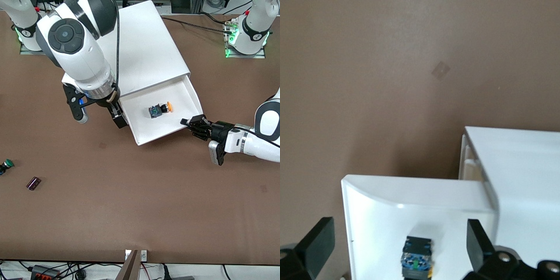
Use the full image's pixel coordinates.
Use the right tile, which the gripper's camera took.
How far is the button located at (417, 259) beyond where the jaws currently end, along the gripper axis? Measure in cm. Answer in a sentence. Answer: Depth-wise, along the approach, the button located at (417, 259) lies in front of the fingers by 8.9 centimeters.
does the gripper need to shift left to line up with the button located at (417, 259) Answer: no
